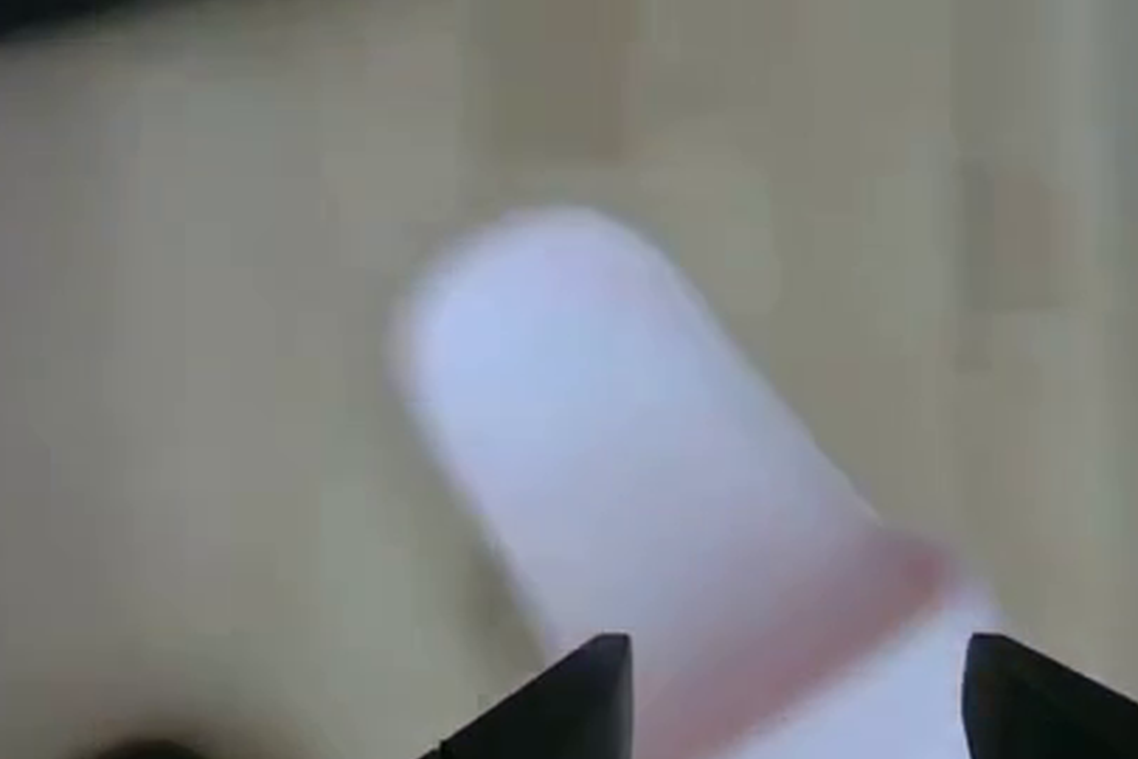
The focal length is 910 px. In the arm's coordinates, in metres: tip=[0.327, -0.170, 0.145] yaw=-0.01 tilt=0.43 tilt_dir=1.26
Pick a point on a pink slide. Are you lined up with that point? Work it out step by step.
Pink slide: pixel (684, 529)
Where the gripper would land: (656, 613)
Offset right in the image ≈ 0.008 m
Offset up in the image ≈ 0.024 m
Image right, in the arm's axes = (cos(yaw), sin(yaw)) = (cos(-0.01), sin(-0.01)) = (1.000, -0.010)
Image up, in the arm's axes = (-sin(yaw), cos(yaw)) = (0.010, 1.000)
Move = offset right * image right + offset up * image up = 0.008 * (1.000, -0.010) + 0.024 * (0.010, 1.000) = (0.008, 0.024) m
Goal = tip + move = (0.327, -0.170) + (0.008, 0.024) = (0.335, -0.146) m
Length of the move = sqrt(0.008^2 + 0.024^2) = 0.025 m
Lined up (within 0.02 m)? 0.025 >= 0.02, so no
